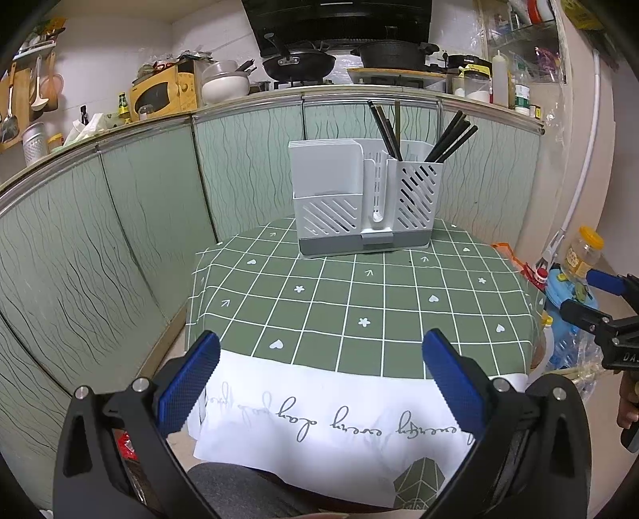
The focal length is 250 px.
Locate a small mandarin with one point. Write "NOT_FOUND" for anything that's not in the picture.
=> NOT_FOUND
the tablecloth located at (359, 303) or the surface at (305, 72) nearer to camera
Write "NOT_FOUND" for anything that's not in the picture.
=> Of the tablecloth located at (359, 303) and the surface at (305, 72), the shallower in depth is the tablecloth located at (359, 303).
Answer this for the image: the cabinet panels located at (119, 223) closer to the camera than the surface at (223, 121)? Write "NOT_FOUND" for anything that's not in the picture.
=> yes
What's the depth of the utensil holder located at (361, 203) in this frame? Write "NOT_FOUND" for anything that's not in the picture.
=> The utensil holder located at (361, 203) appears at a camera distance of 14.3 in.
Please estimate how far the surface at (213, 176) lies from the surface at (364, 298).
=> The straight-line distance between the surface at (213, 176) and the surface at (364, 298) is 33.2 in.
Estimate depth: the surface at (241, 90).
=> The image puts the surface at (241, 90) at a depth of 27.9 in.
